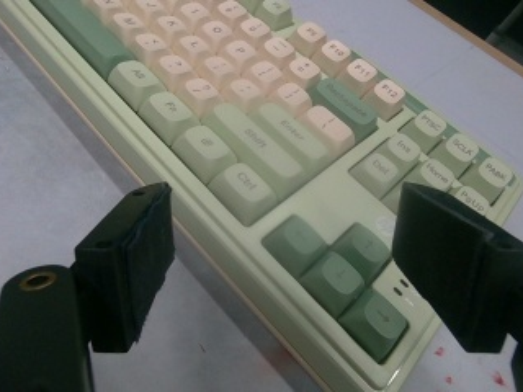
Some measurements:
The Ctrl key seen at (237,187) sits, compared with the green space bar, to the right in the photo.
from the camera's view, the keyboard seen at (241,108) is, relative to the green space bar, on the right.
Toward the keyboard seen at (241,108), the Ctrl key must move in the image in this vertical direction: up.
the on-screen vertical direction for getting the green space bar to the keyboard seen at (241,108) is down
